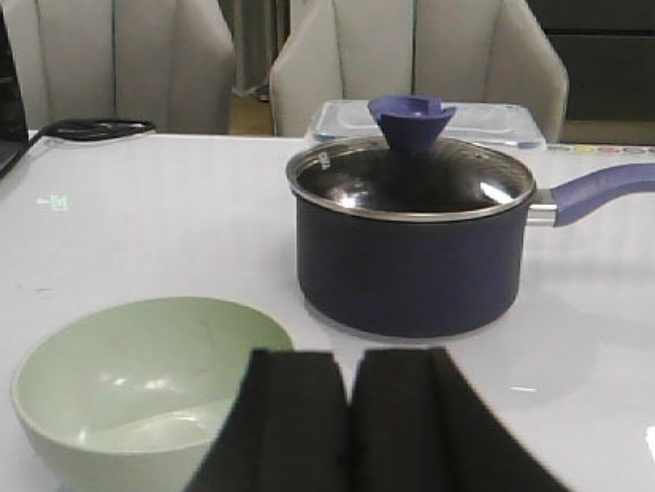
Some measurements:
Prompt: In this image, which is closer: the green bowl at (145, 394) or the spot at pixel (546, 197)?
1) the green bowl at (145, 394) 2) the spot at pixel (546, 197)
Response: 1) the green bowl at (145, 394)

Prompt: How far are the spot at pixel (608, 381) and the green bowl at (145, 394) from each other?
1) 112.2 centimeters 2) 27.6 centimeters 3) 55.6 centimeters
Response: 2) 27.6 centimeters

Prompt: what's the real distance the spot at pixel (143, 64) to the spot at pixel (400, 119)
1) 72.5 centimeters 2) 113.9 centimeters 3) 46.1 centimeters
Response: 2) 113.9 centimeters

Prompt: closer to camera: the spot at pixel (143, 64) or the spot at pixel (3, 140)?
1) the spot at pixel (143, 64) 2) the spot at pixel (3, 140)
Response: 2) the spot at pixel (3, 140)

Prompt: Depth reading at the spot at pixel (435, 23)?
1) 132.8 centimeters 2) 41.9 centimeters 3) 236.4 centimeters 4) 74.6 centimeters
Response: 1) 132.8 centimeters

